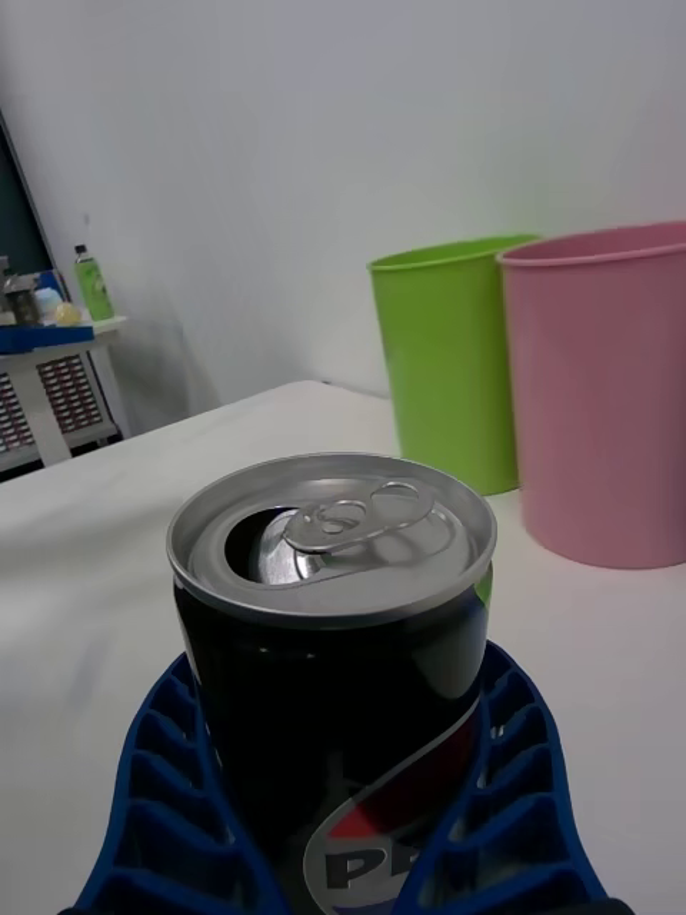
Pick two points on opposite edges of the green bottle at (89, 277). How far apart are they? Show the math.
Physical size ≈ 20.5 cm
Opposite edges: (78, 244), (103, 319)
Size in the image = √((103 - 78)² + (319 - 244)²) = 79 px
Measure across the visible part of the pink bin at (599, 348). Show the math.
Physical size ≈ 26.1 cm
Opposite edges: (592, 233), (592, 564)
Size in the image = 564 - 233 = 331 px
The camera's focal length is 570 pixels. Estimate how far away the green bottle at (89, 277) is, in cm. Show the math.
Distance = focal length · physical size / size in the image = 570 · 20.5 / 79 = 147.9 cm
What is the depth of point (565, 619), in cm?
36.9
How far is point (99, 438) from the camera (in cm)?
341.0
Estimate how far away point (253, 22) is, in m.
0.784
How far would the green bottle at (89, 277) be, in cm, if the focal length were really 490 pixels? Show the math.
Distance = focal length · physical size / size in the image = 490 · 20.5 / 79 = 127.2 cm
